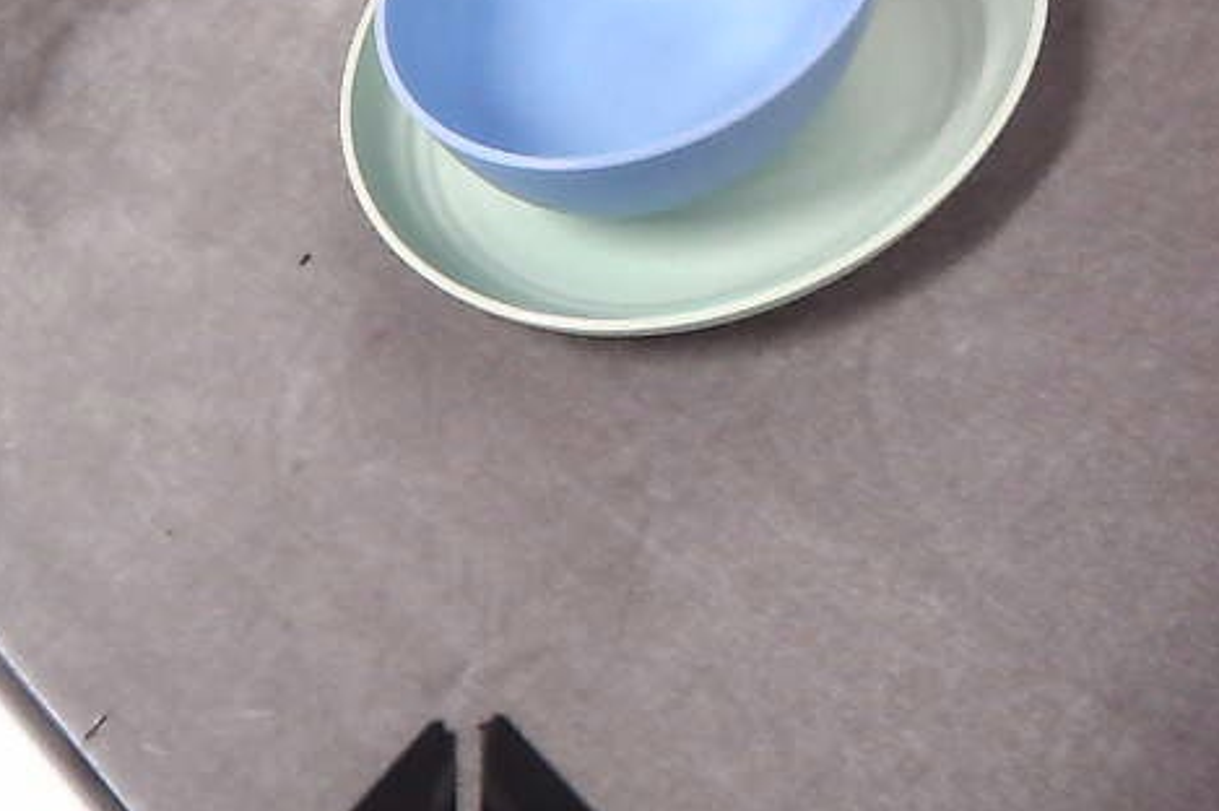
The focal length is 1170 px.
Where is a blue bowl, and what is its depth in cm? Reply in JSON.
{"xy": [612, 32], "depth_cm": 36.8}
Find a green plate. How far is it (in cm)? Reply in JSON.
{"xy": [929, 92], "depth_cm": 31.8}
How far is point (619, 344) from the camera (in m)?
0.33
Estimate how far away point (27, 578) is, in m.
0.36
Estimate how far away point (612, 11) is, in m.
0.37
